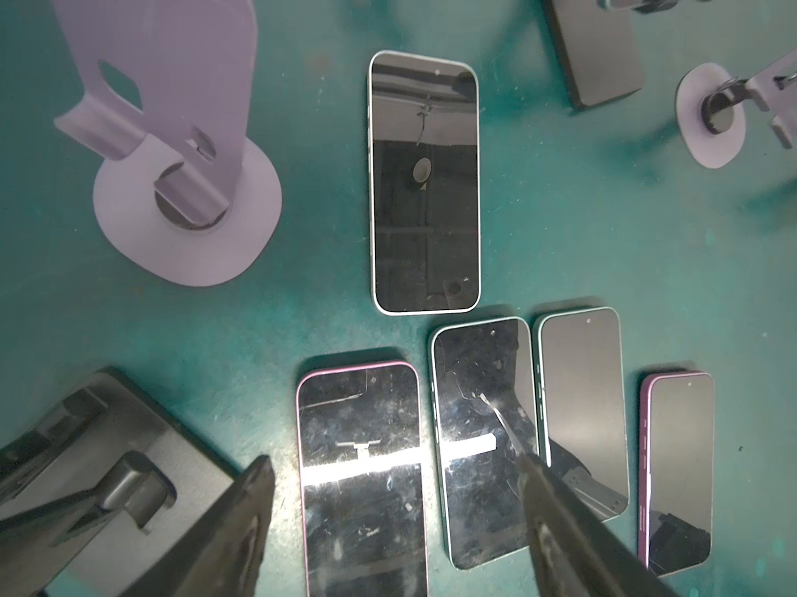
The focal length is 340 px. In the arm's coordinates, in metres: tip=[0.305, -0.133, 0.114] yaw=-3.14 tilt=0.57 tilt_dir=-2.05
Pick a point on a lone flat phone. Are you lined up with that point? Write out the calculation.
Lone flat phone: at (424, 180)
Spot straight below the gripper: (339, 388)
Gap right in the picture ≈ 0.051 m
Gap up in the picture ≈ 0.118 m
Picture right, in the arm's axes = (cos(yaw), sin(yaw)) = (cos(-3.14), sin(-3.14)) = (-1.000, -0.002)
Picture up, in the arm's axes = (-sin(yaw), cos(yaw)) = (0.002, -1.000)
Move = gap right × picture right + gap up × picture up = 0.051 × (-1.000, -0.002) + 0.118 × (0.002, -1.000) = (-0.051, -0.118) m
Goal = tip + move = (0.305, -0.133) + (-0.051, -0.118) = (0.254, -0.251) m
Distance to move = √((-0.051)² + (-0.118)²) = 0.129 m
Lined up (within 0.02 m)? 0.129 ≥ 0.02, so no
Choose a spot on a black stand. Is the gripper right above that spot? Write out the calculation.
Black stand: at (78, 465)
Spot straight below the gripper: (339, 388)
Gap right in the picture ≈ -0.121 m
Gap up in the picture ≈ -0.025 m
Picture right, in the arm's axes = (cos(yaw), sin(yaw)) = (cos(-3.14), sin(-3.14)) = (-1.000, -0.002)
Picture up, in the arm's axes = (-sin(yaw), cos(yaw)) = (0.002, -1.000)
Move = gap right × picture right + gap up × picture up = -0.121 × (-1.000, -0.002) + (-0.025) × (0.002, -1.000) = (0.121, 0.025) m
Goal = tip + move = (0.305, -0.133) + (0.121, 0.025) = (0.426, -0.108) m
Distance to move = √(0.121² + 0.025²) = 0.124 m
Lined up (within 0.02 m)? 0.124 ≥ 0.02, so no
